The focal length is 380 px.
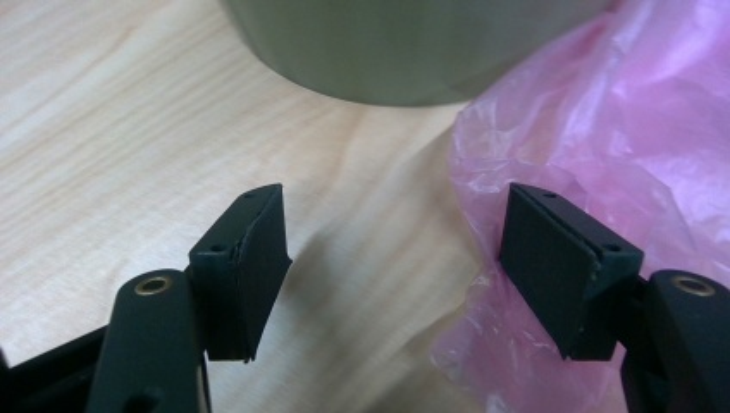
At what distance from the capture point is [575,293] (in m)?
0.072

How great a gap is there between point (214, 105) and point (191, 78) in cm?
1.8

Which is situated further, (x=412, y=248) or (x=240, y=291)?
(x=412, y=248)

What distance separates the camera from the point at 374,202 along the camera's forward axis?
0.117 m

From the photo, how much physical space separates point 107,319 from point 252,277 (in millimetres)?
64

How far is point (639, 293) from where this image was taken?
2.68 inches

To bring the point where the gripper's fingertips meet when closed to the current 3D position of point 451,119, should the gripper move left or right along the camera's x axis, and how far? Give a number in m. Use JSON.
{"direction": "right", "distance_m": 0.019}

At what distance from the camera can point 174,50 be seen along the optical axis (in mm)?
151

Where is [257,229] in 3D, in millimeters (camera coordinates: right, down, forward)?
(-23, 5, 79)

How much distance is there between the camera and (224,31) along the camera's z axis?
153 millimetres

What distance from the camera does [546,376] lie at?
83 millimetres

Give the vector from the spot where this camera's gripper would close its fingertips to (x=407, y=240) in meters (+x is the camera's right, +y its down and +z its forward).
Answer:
(0.003, 0.003, -0.002)

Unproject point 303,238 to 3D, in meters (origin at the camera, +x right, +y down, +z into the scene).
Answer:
(-0.019, 0.010, 0.114)

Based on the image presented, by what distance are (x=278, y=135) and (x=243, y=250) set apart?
68mm

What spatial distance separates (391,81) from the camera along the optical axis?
0.119 metres

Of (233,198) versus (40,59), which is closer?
(233,198)

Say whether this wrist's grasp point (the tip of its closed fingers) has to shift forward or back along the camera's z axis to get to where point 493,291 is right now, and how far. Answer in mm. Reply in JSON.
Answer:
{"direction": "back", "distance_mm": 20}

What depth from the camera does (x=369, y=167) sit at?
122mm

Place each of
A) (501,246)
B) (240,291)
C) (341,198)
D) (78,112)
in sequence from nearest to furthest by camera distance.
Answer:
(240,291)
(501,246)
(341,198)
(78,112)

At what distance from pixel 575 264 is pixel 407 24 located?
0.071m

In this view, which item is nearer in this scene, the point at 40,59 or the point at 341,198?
the point at 341,198

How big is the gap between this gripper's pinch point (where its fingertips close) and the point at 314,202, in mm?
28

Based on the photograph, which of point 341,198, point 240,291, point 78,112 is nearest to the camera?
point 240,291

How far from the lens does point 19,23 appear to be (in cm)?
16.4

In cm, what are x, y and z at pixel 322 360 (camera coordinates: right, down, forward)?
(-1.1, 4.1, 10.0)

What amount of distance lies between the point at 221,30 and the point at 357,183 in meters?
0.093

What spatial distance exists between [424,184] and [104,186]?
10.8 centimetres
